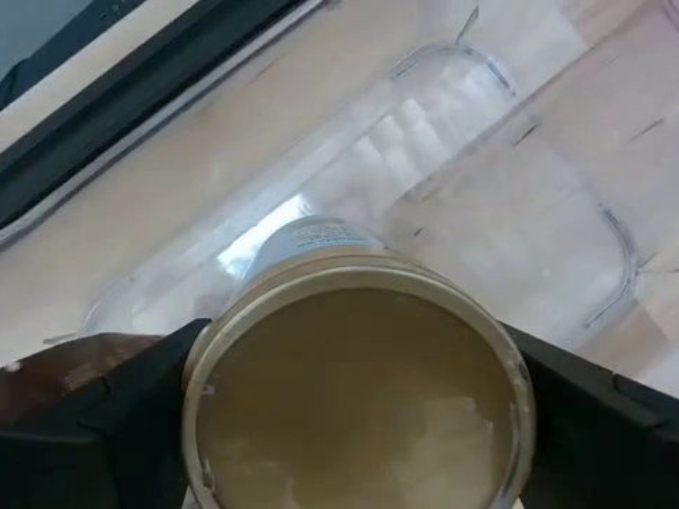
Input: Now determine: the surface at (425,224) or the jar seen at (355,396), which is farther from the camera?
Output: surface at (425,224)
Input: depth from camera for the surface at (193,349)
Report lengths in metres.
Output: 0.081
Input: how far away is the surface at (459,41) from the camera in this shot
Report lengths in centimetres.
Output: 21.5
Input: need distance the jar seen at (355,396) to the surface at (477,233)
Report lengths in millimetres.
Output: 151
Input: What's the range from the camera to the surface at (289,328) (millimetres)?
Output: 73
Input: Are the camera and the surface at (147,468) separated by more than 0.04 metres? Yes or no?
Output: Yes.
